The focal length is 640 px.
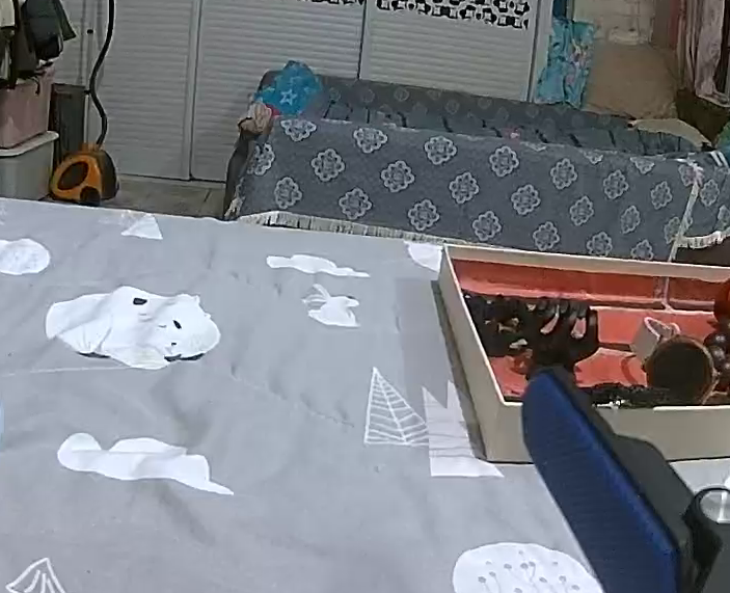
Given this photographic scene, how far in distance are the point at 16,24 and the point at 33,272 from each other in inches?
84.37

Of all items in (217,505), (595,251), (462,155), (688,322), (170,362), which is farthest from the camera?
(595,251)

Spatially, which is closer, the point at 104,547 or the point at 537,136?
the point at 104,547

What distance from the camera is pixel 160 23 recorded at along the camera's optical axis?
318.8 centimetres

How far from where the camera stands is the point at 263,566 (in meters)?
0.23

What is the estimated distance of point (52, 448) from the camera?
26.0cm

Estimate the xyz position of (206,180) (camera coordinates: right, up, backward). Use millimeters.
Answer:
(-910, 663, -3550)

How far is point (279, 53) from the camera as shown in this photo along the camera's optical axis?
3.33 meters

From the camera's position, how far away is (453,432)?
0.33 metres

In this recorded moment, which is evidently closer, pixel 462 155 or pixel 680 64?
pixel 462 155

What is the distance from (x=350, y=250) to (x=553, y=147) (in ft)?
4.11

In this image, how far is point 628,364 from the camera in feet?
1.38

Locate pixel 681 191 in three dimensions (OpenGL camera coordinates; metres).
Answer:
(0.950, 0.267, -1.717)

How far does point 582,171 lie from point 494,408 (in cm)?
150.1

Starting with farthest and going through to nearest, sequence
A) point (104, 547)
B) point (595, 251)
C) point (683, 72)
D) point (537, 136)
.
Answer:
point (683, 72) → point (537, 136) → point (595, 251) → point (104, 547)

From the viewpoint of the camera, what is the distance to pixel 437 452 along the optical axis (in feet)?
1.03

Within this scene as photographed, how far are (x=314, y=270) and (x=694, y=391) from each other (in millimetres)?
309

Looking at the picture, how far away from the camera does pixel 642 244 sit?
1752mm

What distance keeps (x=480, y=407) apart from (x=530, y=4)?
359.7 centimetres

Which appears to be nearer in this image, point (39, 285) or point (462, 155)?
point (39, 285)

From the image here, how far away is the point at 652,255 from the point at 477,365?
162.8 cm

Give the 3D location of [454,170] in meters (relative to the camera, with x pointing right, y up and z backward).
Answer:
(0.234, 0.316, -1.618)

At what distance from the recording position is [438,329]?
17.83 inches
